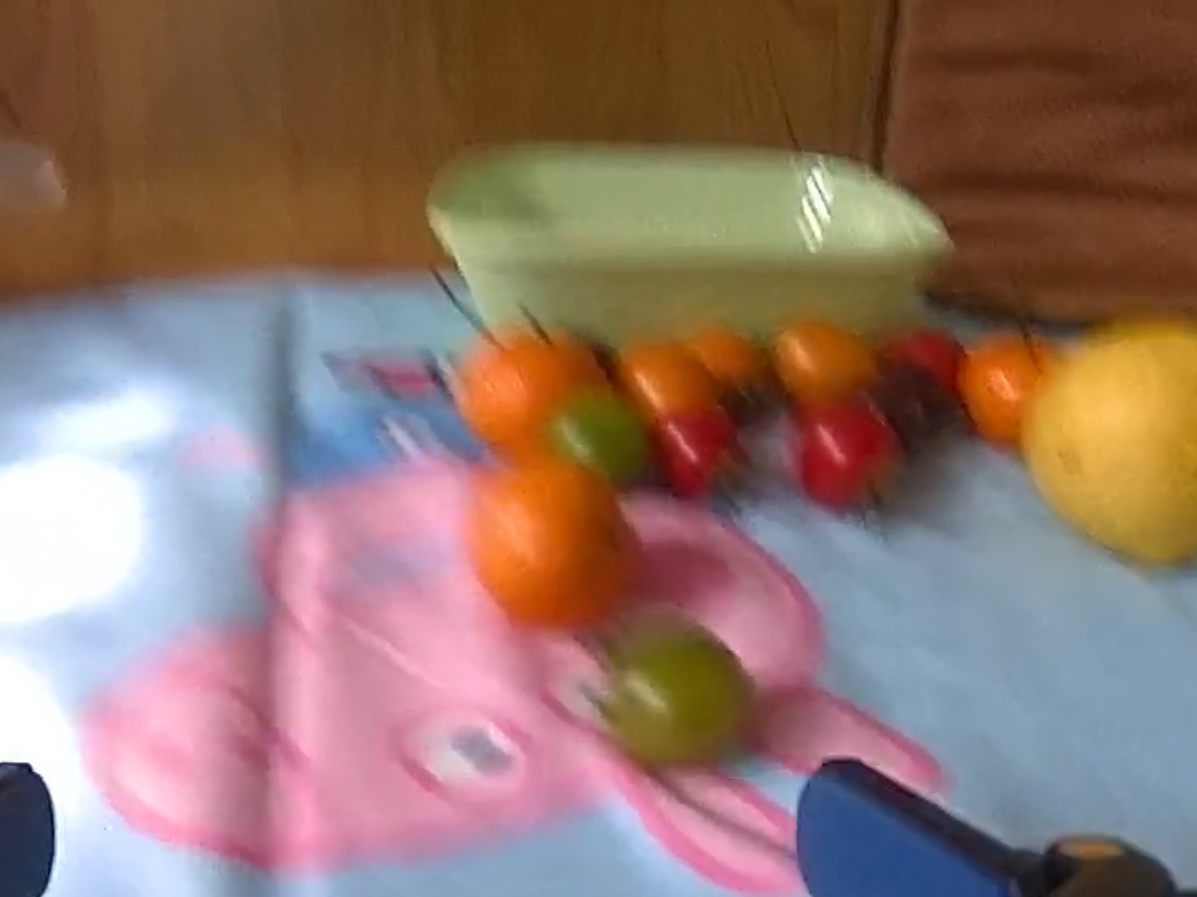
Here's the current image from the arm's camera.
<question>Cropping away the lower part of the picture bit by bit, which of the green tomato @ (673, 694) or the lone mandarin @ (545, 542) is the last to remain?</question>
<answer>The lone mandarin</answer>
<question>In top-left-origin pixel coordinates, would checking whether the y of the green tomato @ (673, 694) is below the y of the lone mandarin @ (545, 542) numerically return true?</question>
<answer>No</answer>
